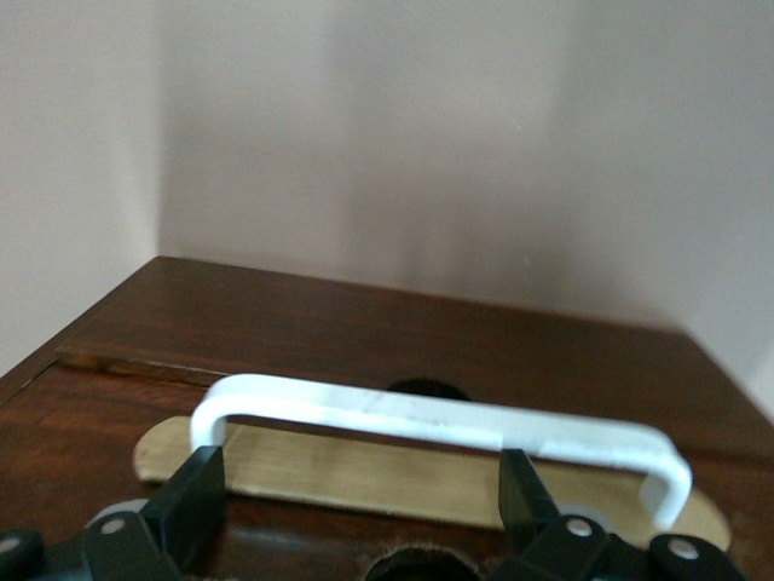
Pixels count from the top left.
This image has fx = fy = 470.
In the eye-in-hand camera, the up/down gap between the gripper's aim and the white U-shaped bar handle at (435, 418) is 26 millimetres up.
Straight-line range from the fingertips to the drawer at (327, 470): 12 millimetres.
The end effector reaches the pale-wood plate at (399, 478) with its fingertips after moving 13 millimetres right, 0 millimetres down and 4 millimetres back.
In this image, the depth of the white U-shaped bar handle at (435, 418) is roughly 146 millimetres.
